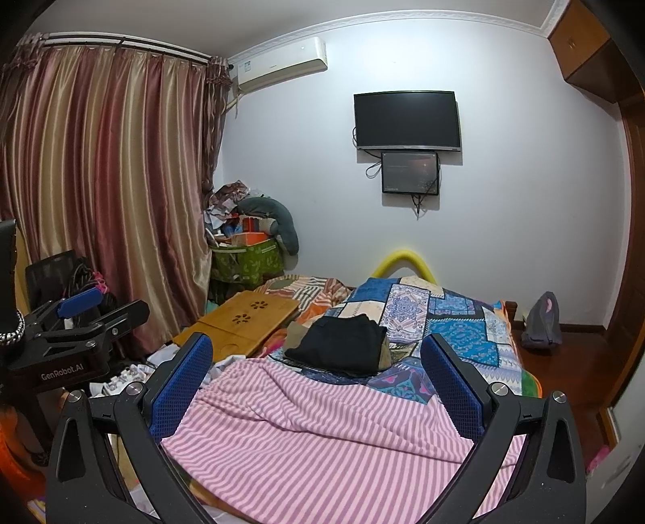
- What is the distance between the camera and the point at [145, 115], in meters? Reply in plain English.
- The camera is separated from the point at [145, 115] by 1.294 m.
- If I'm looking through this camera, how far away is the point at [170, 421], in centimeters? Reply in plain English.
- Along the camera's viewing axis, the point at [170, 421] is 6.9 cm out.
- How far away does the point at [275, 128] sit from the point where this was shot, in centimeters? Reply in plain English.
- The distance from the camera to the point at [275, 128] is 188.7 cm.
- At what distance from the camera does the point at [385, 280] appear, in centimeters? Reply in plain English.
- In camera coordinates, the point at [385, 280] has a depth of 109.3 cm.
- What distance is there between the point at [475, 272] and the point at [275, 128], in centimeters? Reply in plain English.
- Straight-line distance, the point at [475, 272] to the point at [275, 128]: 197.2 cm.
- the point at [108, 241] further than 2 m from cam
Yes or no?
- no
